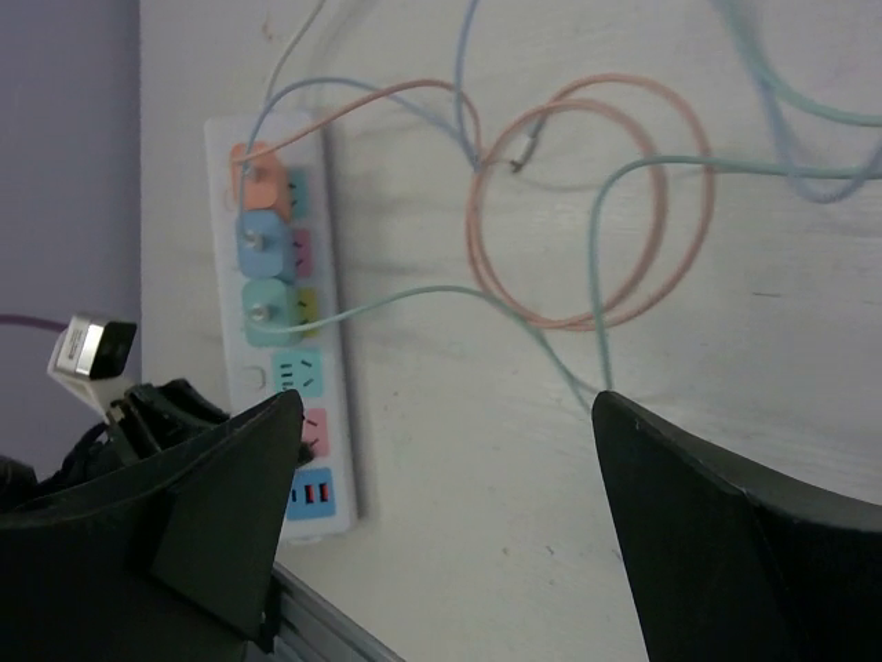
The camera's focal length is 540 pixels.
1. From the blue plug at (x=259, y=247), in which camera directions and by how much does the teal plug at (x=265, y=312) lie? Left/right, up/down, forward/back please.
0.2 centimeters to the right; 4.0 centimeters down; 0.4 centimeters forward
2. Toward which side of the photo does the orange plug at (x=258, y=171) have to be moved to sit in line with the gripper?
right
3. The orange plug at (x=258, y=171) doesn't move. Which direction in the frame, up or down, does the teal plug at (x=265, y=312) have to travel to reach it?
up
